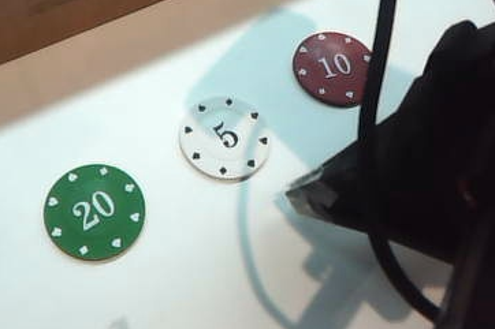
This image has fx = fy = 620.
The green chip at column 96, row 206 lies at roughly 9.4 inches from the camera.
The white chip at column 223, row 131 sits 10.3 inches from the camera.
To fit around the green chip at column 96, row 206, the fingers should spread 1.5 inches.
The width of the white chip at column 223, row 131 is 1.5 inches.
